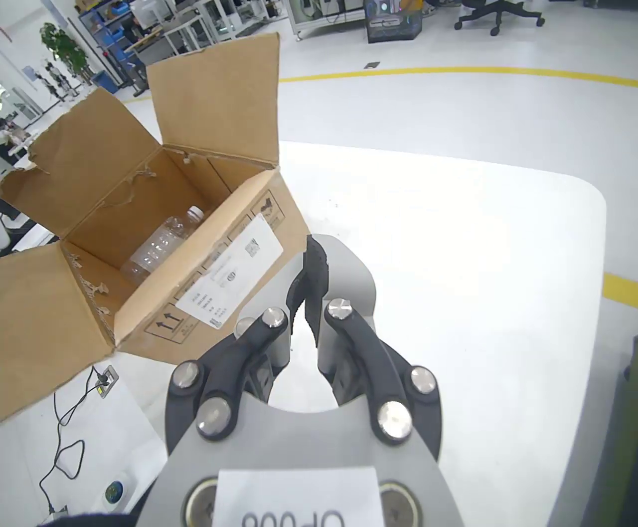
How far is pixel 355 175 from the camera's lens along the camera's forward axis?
1.478 ft

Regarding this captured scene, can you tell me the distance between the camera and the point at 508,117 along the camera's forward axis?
1231 mm

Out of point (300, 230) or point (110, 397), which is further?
point (110, 397)

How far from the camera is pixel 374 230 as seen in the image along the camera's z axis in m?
0.37

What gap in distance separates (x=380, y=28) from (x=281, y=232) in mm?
2858

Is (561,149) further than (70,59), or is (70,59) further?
(70,59)

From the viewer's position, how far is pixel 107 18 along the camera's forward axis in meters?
3.87

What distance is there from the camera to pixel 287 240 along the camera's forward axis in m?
0.31

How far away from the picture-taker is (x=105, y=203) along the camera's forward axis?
1.231ft

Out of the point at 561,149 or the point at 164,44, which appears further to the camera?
the point at 164,44

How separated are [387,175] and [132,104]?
5.28 meters

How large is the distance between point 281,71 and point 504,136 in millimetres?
2330

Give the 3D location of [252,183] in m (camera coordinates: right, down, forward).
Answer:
(-0.066, -0.077, 0.264)

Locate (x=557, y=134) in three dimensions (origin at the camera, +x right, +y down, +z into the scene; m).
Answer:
(1.225, -0.592, 1.077)

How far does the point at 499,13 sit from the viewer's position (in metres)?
1.70

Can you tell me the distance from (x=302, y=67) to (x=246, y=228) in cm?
286.9

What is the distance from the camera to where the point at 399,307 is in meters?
0.30

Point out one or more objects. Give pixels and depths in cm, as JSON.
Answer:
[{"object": "bottle", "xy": [160, 243], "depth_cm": 42.5}, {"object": "box", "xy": [219, 100], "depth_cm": 26.9}]
